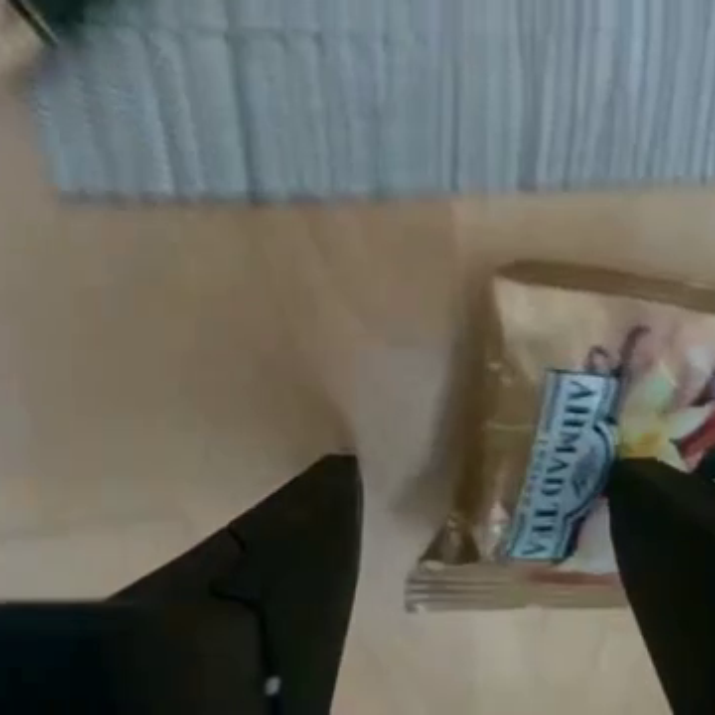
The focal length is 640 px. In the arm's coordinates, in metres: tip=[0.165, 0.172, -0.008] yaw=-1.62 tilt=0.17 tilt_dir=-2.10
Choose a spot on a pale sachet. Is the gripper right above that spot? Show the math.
Pale sachet: pixel (658, 449)
Spot straight below the gripper: (482, 469)
Gap right in the image: about 0.023 m
Gap up in the image: about 0.010 m
Image right, in the arm's axes = (cos(yaw), sin(yaw)) = (cos(-1.62), sin(-1.62)) = (-0.049, -0.999)
Image up, in the arm's axes = (-sin(yaw), cos(yaw)) = (0.999, -0.049)
Move = gap right * image right + gap up * image up = 0.023 * (-0.049, -0.999) + 0.010 * (0.999, -0.049) = (0.009, -0.023) m
Target = tip + move = (0.165, 0.172) + (0.009, -0.023) = (0.174, 0.149) m
Length of the move = sqrt(0.009^2 + (-0.023)^2) = 0.025 m
Lined up (within 0.02 m)? 0.025 >= 0.02, so no
